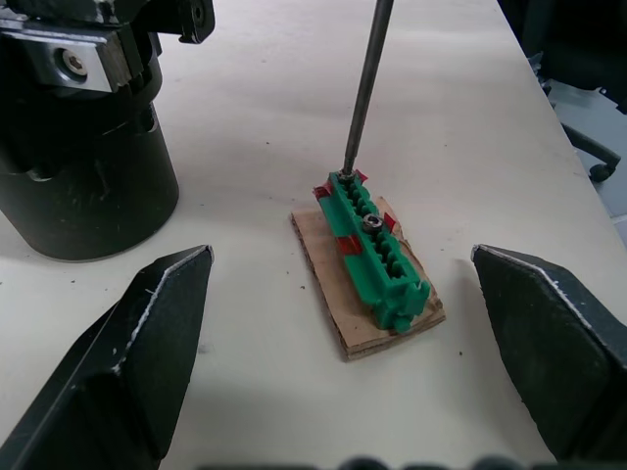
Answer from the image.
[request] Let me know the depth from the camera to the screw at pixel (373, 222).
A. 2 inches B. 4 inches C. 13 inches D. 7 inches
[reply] B. 4 inches
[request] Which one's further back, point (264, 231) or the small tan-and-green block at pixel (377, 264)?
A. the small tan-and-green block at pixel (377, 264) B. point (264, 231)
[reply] B. point (264, 231)
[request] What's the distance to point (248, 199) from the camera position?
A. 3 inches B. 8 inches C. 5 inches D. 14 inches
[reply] C. 5 inches
